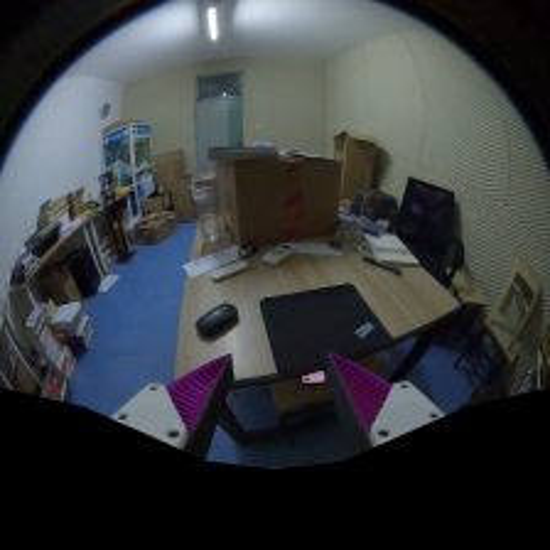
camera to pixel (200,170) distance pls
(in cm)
Pixel (200,170) sits about 339.9 centimeters away.

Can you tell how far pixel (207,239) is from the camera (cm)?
Around 80.7 centimeters.

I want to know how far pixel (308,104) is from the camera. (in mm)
3007 millimeters, roughly.

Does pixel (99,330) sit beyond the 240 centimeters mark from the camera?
No.

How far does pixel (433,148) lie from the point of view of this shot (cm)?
125.5 centimeters from the camera.

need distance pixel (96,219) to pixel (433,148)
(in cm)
Estimated: 384.0 centimeters.

